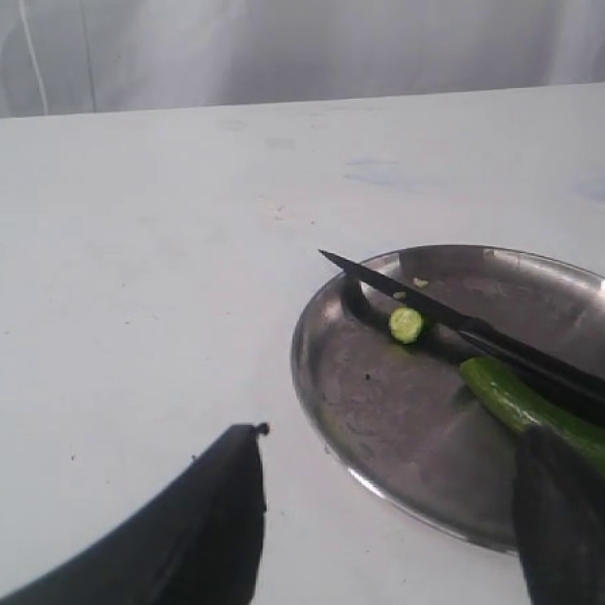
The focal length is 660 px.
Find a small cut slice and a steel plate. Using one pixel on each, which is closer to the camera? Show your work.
Small cut slice: pixel (406, 325), depth ~ 39.3 cm
Steel plate: pixel (359, 393), depth ~ 35.2 cm
Comparison: 35.2 < 39.3
Closer to the camera: steel plate
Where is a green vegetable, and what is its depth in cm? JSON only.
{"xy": [548, 418], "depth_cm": 32.3}
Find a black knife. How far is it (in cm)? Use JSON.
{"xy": [520, 359], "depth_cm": 37.2}
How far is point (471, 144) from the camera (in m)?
0.723
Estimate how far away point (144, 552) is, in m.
0.076
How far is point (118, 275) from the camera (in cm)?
43.1
